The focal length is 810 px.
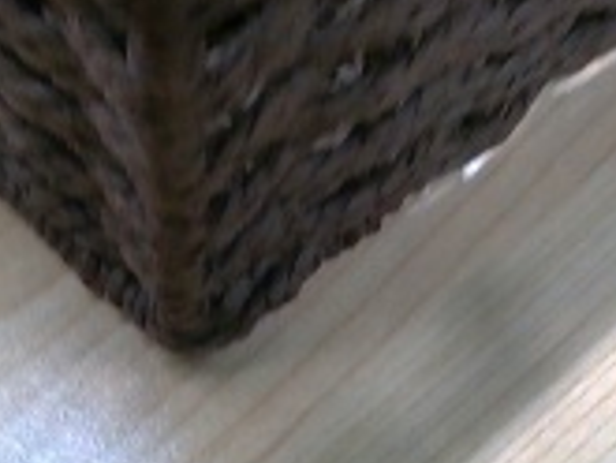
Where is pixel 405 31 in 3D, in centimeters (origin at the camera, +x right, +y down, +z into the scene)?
(1.1, -2.3, 10.1)

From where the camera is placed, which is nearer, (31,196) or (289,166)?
(289,166)

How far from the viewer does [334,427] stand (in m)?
0.125

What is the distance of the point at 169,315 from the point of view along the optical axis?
11.4 centimetres

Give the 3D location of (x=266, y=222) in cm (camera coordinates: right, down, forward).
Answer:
(-0.6, -0.1, 10.9)

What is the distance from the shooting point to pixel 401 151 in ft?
0.412

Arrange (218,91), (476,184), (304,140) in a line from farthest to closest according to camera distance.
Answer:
(476,184), (304,140), (218,91)

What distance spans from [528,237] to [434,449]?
4.3cm

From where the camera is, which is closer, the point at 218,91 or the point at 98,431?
the point at 218,91

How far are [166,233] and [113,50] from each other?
0.027 m

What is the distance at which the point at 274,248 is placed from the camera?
0.384 ft

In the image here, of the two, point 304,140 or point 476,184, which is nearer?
point 304,140

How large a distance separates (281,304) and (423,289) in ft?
0.078

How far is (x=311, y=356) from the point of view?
13.1 centimetres

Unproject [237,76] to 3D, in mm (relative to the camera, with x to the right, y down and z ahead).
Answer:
(-7, -15, 82)

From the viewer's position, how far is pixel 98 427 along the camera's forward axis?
12.1 centimetres

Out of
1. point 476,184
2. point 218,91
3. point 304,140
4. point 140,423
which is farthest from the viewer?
point 476,184

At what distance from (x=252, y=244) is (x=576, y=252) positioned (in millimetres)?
63

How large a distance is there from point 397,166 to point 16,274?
0.065m

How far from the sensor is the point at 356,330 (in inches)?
5.28

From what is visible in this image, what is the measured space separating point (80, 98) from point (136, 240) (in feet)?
0.070

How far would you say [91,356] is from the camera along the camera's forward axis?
0.415ft

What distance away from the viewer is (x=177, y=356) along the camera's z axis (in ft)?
0.421
